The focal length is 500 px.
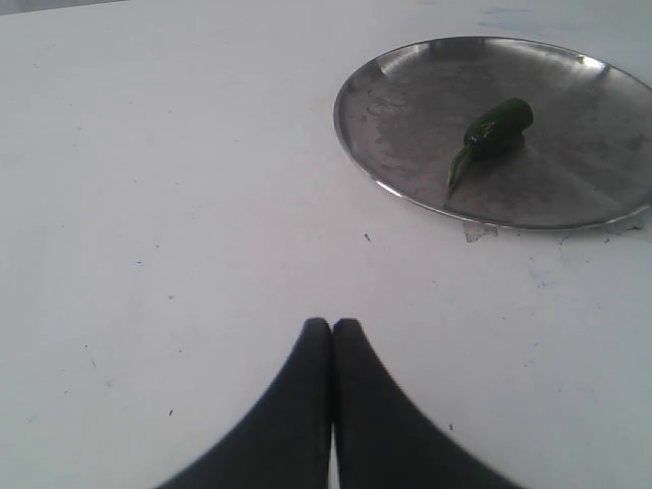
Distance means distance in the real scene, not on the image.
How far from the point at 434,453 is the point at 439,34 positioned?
0.55 m

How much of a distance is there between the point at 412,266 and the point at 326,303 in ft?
0.19

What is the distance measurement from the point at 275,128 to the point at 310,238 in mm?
135

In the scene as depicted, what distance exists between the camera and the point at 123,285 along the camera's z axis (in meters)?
0.29

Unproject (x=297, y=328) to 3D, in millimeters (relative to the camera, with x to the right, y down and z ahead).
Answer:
(-14, 56, 262)

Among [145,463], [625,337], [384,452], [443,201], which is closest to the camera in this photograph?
[384,452]

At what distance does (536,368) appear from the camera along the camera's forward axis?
24.3cm

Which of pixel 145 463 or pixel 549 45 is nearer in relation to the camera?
pixel 145 463

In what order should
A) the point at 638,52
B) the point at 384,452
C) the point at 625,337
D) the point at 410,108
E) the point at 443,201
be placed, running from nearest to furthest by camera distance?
the point at 384,452 → the point at 625,337 → the point at 443,201 → the point at 410,108 → the point at 638,52

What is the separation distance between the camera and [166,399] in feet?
0.77

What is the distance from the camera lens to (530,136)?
388 mm

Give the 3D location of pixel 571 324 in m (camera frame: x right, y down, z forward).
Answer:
(0.128, 0.053, 0.262)

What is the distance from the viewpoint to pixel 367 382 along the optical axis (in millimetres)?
86

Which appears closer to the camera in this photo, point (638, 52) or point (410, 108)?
point (410, 108)

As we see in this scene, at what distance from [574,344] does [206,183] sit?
0.818 ft

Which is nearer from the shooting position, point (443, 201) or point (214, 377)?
point (214, 377)

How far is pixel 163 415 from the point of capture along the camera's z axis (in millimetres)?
229

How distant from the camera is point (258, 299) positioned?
278mm

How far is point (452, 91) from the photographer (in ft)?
1.44

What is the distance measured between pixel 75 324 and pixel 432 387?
18.7 centimetres

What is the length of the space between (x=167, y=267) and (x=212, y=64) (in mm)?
278

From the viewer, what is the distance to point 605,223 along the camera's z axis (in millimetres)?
311

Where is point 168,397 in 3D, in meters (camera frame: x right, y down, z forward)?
(-0.072, 0.082, 0.236)
